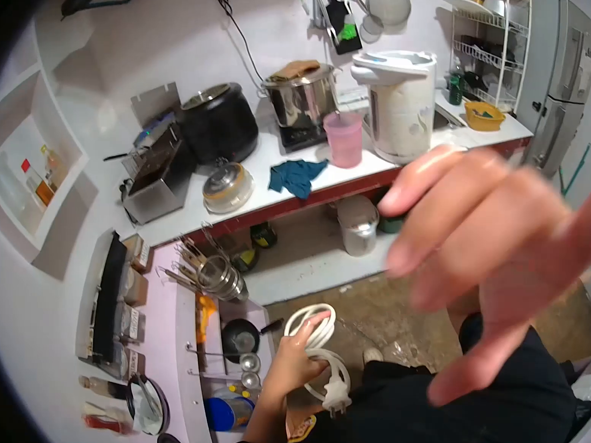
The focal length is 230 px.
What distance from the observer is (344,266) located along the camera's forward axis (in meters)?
1.443

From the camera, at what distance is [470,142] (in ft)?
2.274

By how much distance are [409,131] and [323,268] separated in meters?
1.059

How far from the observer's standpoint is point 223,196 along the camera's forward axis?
0.772 meters

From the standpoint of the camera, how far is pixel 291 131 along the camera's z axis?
968 millimetres

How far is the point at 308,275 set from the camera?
1482 millimetres

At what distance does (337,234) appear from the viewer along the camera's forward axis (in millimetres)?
1483

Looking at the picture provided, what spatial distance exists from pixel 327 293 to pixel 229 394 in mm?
866

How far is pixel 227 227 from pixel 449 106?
46.51 inches

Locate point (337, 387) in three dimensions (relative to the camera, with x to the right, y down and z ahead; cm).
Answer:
(3.6, 16.9, 19.1)

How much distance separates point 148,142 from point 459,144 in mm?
1265

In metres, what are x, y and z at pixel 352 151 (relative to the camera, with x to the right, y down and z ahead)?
(0.170, -0.214, 0.672)

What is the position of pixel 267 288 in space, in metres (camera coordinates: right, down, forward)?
(-0.189, 0.436, 1.478)

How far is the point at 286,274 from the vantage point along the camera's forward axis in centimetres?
153.8

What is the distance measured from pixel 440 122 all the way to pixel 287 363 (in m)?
1.084

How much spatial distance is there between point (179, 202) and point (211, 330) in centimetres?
59.7

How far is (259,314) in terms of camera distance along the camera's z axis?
1.357 m

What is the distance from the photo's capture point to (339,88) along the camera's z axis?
44.65 inches
